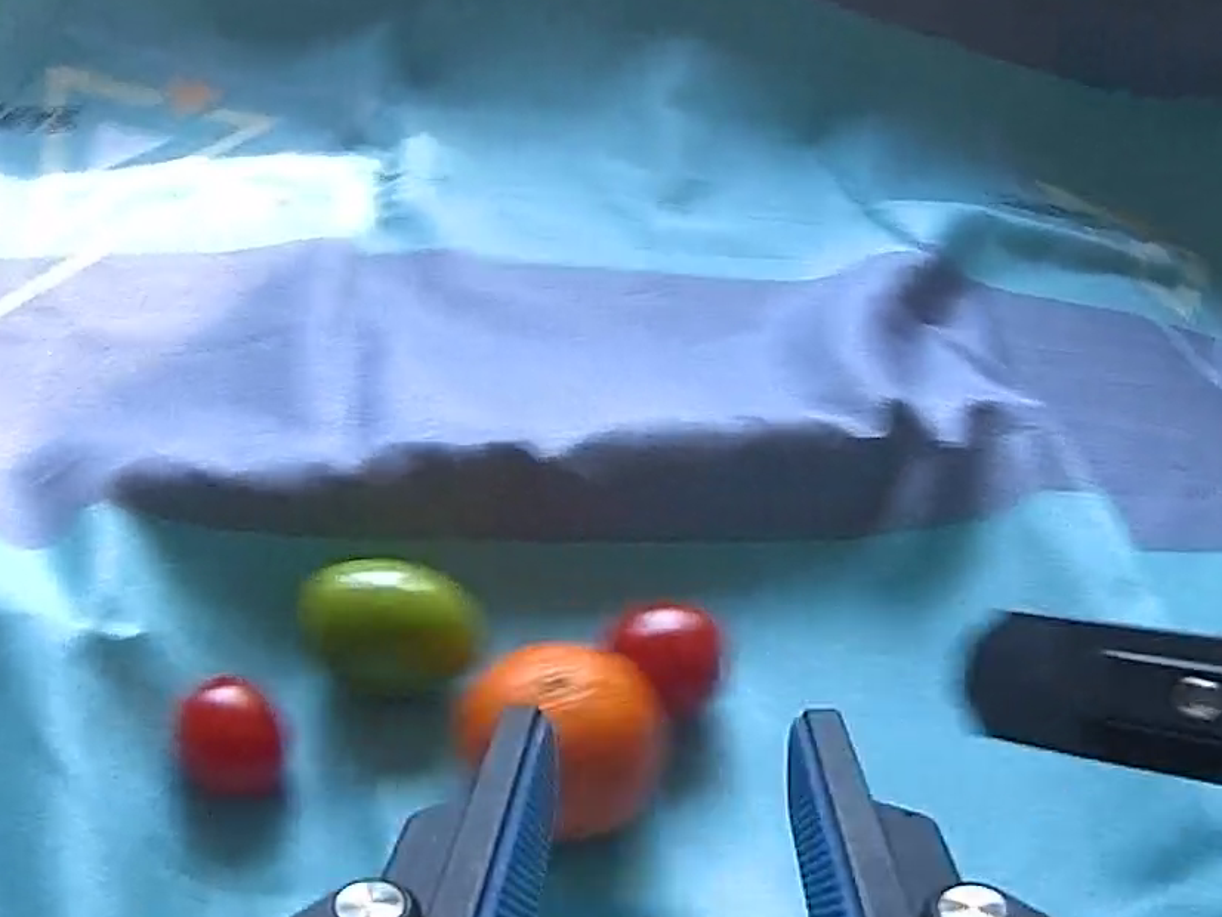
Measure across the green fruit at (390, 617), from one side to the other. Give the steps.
True size ~ 3.2 cm
Edge pixels: (390, 559), (390, 694)
Size in the image = 694 - 559 = 135 px
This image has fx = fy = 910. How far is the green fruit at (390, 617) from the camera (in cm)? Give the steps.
Distance from the camera = focal length * true size / size in the image = 910 * 3.2 / 135 = 21.6 cm
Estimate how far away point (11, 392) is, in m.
0.241
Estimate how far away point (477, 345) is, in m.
0.303
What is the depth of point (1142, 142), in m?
0.562
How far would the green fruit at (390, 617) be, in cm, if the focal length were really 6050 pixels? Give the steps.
Distance from the camera = focal length * true size / size in the image = 6050 * 3.2 / 135 = 143.4 cm
